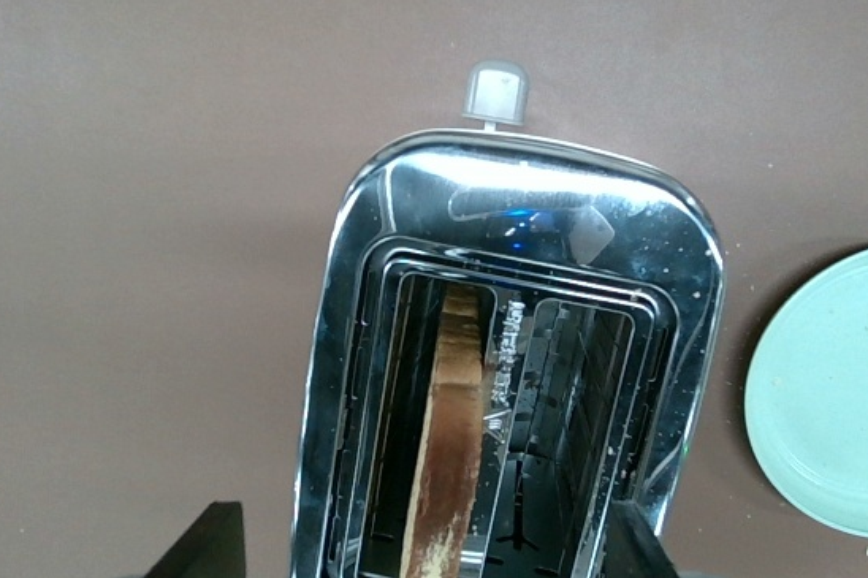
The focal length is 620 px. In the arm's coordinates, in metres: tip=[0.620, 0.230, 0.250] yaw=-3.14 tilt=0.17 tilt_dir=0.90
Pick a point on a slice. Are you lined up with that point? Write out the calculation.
Slice: pixel (445, 482)
Going straight down, the gripper lands at: (445, 451)
Offset right in the image ≈ 0.000 m
Offset up in the image ≈ -0.009 m
Image right, in the arm's axes = (cos(yaw), sin(yaw)) = (cos(-3.14), sin(-3.14)) = (-1.000, -0.002)
Image up, in the arm's axes = (-sin(yaw), cos(yaw)) = (0.002, -1.000)
Move = offset right · image right + offset up · image up = 0.000 · (-1.000, -0.002) + (-0.009) · (0.002, -1.000) = (0.000, 0.009) m
Goal = tip + move = (0.620, 0.230) + (0.000, 0.009) = (0.620, 0.239) m
Length of the move = √(0.000² + 0.009²) = 0.009 m
Lined up (within 0.02 m)? 0.009 < 0.02, so yes
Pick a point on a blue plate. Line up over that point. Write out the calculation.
Blue plate: pixel (857, 382)
Going straight down, the gripper lands at: (445, 451)
Offset right in the image ≈ 0.240 m
Offset up in the image ≈ -0.061 m (measured parallel to the ground, though from here the point appears above the landing spot)
Image right, in the arm's axes = (cos(yaw), sin(yaw)) = (cos(-3.14), sin(-3.14)) = (-1.000, -0.002)
Image up, in the arm's axes = (-sin(yaw), cos(yaw)) = (0.002, -1.000)
Move = offset right · image right + offset up · image up = 0.240 · (-1.000, -0.002) + (-0.061) · (0.002, -1.000) = (-0.240, 0.061) m
Goal = tip + move = (0.620, 0.230) + (-0.240, 0.061) = (0.380, 0.291) m
Length of the move = √((-0.240)² + 0.061²) = 0.248 m
Lined up to begin with (within 0.02 m)? 0.248 ≥ 0.02, so no
